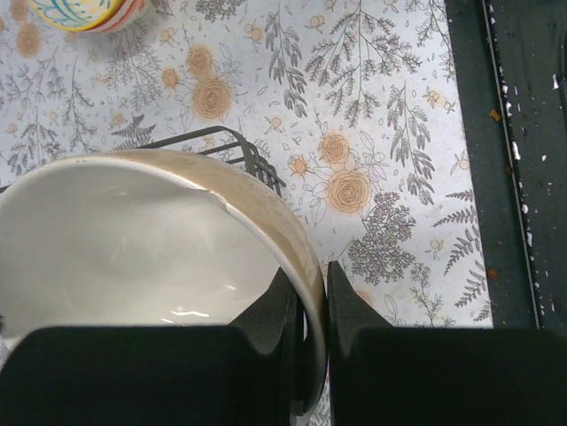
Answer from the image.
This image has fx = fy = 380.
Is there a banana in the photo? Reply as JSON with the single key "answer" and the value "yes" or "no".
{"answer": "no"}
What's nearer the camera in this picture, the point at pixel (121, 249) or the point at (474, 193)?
the point at pixel (121, 249)
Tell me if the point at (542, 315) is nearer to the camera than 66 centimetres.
yep
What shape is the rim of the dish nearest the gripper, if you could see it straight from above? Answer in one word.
Round
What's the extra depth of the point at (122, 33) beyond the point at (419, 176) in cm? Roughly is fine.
approx. 11 centimetres
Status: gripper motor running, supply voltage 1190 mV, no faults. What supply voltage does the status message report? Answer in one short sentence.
The supply voltage is 1190 mV.
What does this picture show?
A black gripper is at a white bowl with a tan outside, above a wire rack on a floral-patterned surface, with part of a colourful patterned dish at the top left.
